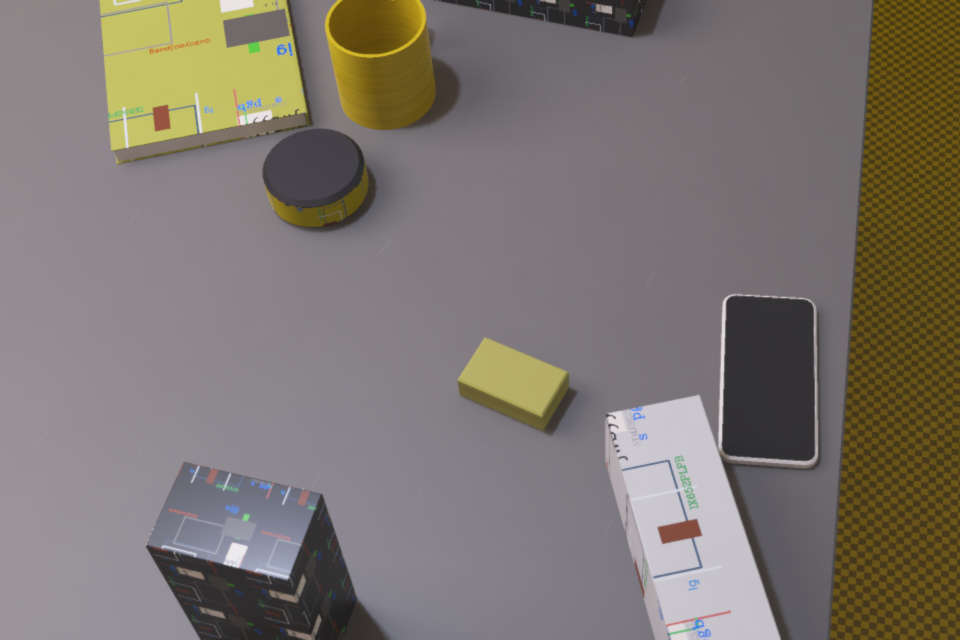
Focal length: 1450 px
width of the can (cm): 8
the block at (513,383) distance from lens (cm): 108
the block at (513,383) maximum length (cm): 7
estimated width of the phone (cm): 7
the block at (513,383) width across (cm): 5
